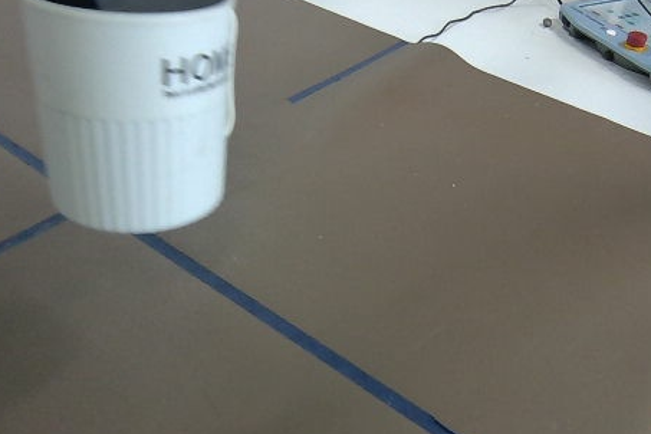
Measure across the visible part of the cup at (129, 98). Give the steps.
Real span ≈ 8.9 cm
Edges: (38, 111), (233, 85)
Span in the image = √((233 - 38)² + (111 - 85)²) = 197 px
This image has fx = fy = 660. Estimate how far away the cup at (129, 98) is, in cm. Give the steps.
Depth = focal length · real span / span in the image = 660 · 8.9 / 197 = 29.8 cm
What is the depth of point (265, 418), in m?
0.354
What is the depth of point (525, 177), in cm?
55.8
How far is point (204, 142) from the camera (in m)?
0.330
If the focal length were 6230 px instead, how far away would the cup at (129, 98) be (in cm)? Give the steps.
Depth = focal length · real span / span in the image = 6230 · 8.9 / 197 = 281.5 cm
